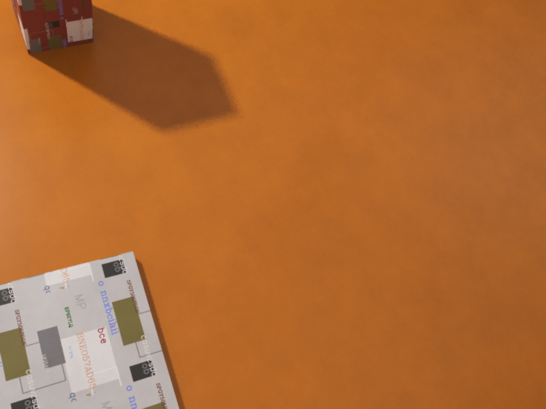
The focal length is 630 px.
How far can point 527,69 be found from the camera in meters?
0.88

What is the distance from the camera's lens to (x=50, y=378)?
558 millimetres

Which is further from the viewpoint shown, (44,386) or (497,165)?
(497,165)

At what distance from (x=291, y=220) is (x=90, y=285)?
22.3cm

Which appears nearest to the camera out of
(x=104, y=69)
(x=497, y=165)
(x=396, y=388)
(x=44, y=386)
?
(x=44, y=386)

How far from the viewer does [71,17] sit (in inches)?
27.08

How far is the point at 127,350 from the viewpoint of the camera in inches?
22.97

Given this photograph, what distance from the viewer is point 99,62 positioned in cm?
72.8

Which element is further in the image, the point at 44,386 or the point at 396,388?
the point at 396,388

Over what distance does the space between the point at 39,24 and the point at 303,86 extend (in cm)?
30.7

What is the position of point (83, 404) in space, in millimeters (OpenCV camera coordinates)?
(-166, 176, 555)

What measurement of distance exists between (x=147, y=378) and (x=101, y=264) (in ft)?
0.39

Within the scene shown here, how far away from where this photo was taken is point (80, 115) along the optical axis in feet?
2.27

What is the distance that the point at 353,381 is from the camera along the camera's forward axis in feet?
2.07

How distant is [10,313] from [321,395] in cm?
30.1

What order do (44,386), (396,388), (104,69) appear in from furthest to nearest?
(104,69)
(396,388)
(44,386)

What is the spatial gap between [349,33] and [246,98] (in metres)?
0.18

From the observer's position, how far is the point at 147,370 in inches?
22.81

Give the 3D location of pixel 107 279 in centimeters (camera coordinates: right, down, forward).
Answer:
(-15.9, 7.2, 60.8)

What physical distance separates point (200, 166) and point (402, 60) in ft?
1.05

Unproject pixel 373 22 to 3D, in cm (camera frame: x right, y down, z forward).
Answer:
(13.5, -24.4, 85.0)

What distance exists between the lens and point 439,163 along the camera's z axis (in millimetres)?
771
